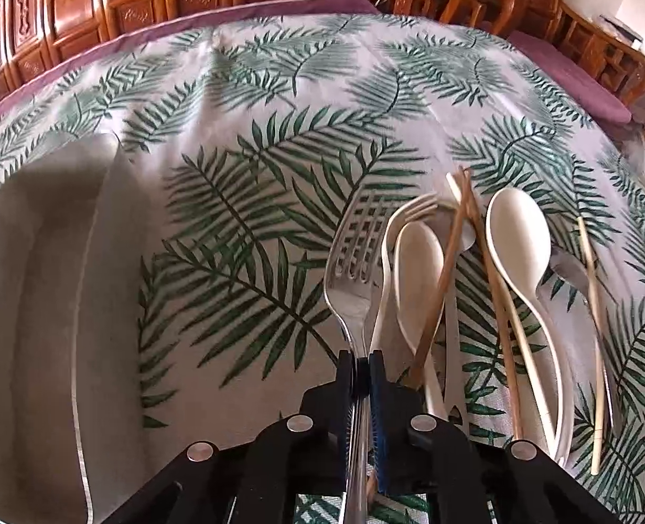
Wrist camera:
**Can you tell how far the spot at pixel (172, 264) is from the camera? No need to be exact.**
about 168 millimeters

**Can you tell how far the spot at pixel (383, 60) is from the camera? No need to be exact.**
about 303 millimeters

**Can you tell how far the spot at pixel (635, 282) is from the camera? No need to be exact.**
about 172 millimeters

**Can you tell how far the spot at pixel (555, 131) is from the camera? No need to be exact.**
about 267 millimeters

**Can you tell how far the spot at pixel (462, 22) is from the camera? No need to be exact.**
about 471 millimeters

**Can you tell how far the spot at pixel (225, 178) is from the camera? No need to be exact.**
about 201 millimeters

